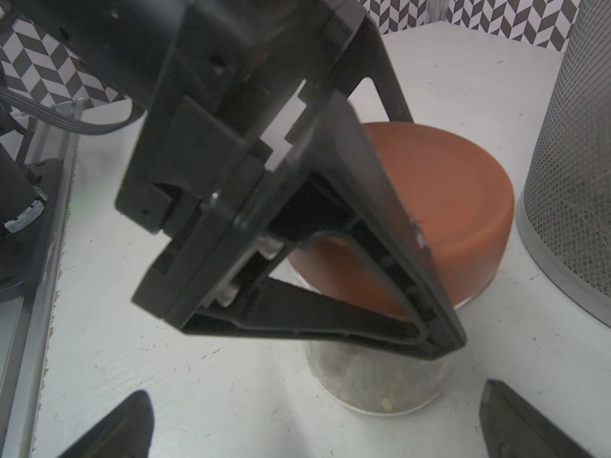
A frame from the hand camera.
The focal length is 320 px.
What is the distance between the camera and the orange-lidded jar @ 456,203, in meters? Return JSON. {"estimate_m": 0.107}
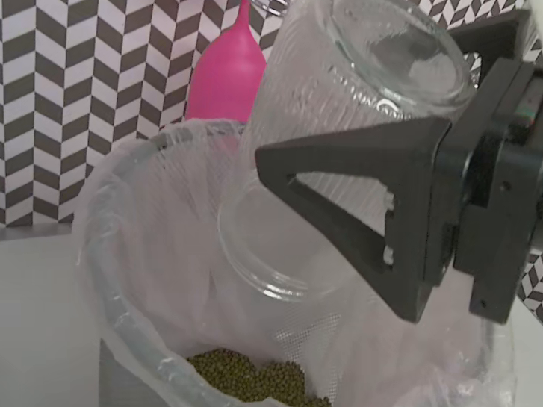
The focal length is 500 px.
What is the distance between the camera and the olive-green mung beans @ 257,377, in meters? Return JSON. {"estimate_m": 0.441}
